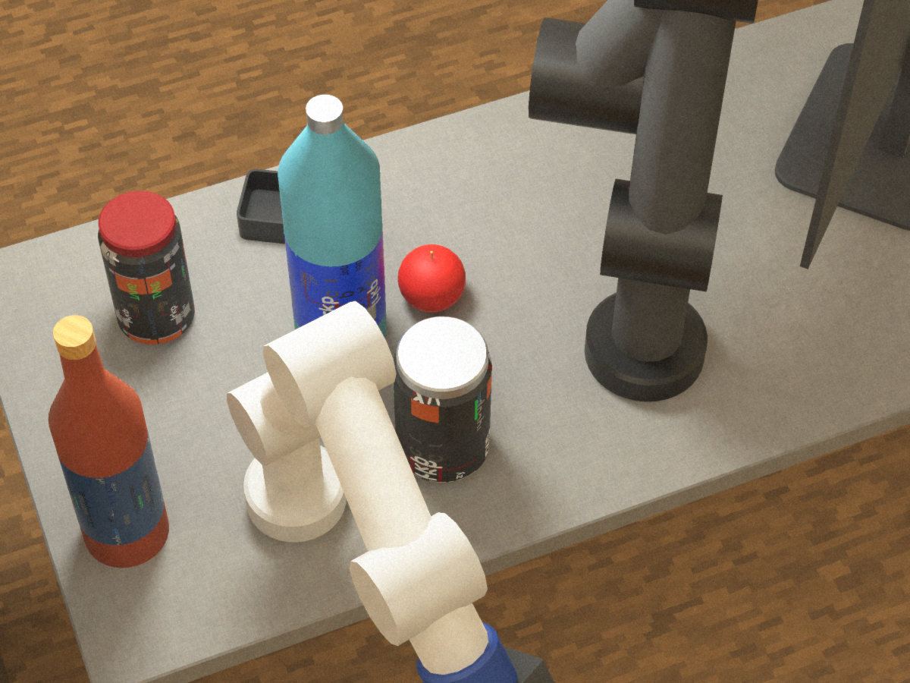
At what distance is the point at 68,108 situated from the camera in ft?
9.236

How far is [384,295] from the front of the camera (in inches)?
70.03

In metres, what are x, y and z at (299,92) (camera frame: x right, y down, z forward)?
(-0.230, -0.369, 2.834)

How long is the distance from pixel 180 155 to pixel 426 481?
1162 mm

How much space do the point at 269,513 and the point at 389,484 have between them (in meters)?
0.328

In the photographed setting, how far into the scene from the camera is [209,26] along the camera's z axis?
9.564ft

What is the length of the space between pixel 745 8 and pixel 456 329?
37.9 centimetres

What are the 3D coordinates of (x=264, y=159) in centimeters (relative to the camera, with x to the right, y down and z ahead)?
(-27.5, -26.2, 275.7)

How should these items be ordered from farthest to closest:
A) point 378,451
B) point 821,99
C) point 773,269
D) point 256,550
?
point 821,99 → point 773,269 → point 256,550 → point 378,451

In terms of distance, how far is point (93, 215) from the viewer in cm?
269.5

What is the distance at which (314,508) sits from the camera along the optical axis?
1675mm

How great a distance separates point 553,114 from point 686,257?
167 millimetres

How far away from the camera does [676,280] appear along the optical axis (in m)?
1.649

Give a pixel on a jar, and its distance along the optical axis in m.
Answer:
[443,398], 1.622 m

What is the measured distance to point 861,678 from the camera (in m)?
2.281

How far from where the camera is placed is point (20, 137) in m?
2.781

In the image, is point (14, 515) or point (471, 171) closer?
point (471, 171)

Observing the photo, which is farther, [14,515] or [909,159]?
[14,515]
